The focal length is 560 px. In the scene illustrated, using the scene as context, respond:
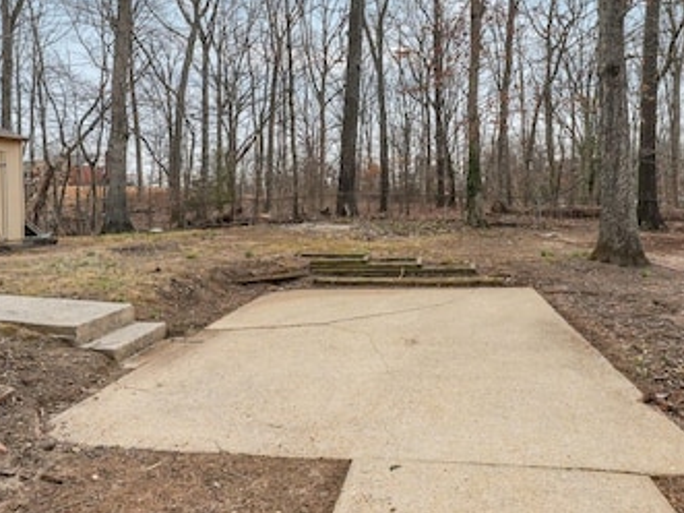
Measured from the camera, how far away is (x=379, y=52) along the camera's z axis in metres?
20.0

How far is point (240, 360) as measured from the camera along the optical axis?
4025 mm

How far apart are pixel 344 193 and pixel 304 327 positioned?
10.3 m

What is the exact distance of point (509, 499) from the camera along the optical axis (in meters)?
2.20

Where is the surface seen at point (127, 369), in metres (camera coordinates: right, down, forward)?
(-1.48, 0.75, 3.95)

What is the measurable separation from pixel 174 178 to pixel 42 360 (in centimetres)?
1483

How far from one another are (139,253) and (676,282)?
7075mm

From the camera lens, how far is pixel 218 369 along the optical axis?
12.6ft

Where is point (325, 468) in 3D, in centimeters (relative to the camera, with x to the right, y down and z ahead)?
(-7, 88, 249)

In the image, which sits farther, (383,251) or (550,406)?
(383,251)

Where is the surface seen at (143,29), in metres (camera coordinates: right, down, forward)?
(-7.21, -8.26, 19.63)

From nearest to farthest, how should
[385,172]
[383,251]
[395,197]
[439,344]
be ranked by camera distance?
1. [439,344]
2. [383,251]
3. [385,172]
4. [395,197]

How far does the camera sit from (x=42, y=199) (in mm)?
17559

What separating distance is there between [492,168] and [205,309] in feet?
60.9

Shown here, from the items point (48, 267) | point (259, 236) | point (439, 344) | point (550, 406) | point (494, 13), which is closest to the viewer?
point (550, 406)

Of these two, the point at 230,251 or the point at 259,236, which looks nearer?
the point at 230,251

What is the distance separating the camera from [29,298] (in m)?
5.20

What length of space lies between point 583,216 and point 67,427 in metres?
14.7

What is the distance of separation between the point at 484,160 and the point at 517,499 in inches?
833

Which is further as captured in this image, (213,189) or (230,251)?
(213,189)

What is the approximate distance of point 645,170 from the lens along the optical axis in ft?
38.7

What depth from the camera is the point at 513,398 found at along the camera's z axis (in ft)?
10.6

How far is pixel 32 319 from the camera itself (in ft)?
14.1
